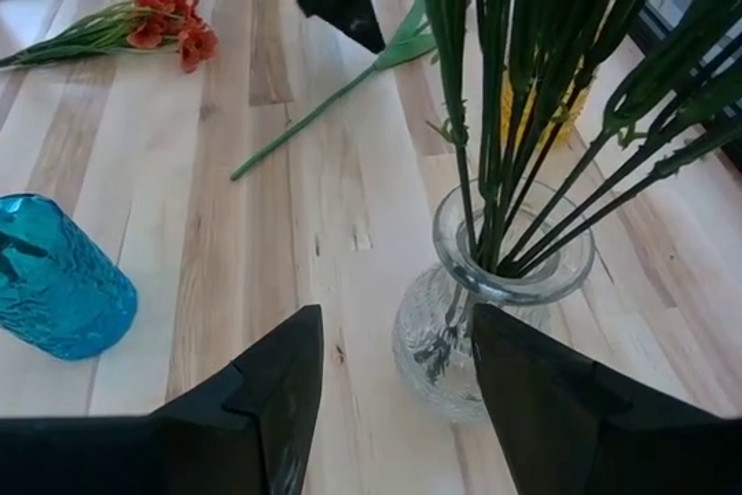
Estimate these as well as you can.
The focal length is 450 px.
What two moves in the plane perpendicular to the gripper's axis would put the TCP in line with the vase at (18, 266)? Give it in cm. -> left by 17; down by 2
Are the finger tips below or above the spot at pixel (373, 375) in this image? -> above
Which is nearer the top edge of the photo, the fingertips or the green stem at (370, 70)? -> the green stem at (370, 70)
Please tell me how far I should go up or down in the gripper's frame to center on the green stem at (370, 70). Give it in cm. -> up by 7
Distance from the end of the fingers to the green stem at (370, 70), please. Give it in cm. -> 35
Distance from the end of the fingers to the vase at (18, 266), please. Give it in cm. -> 19
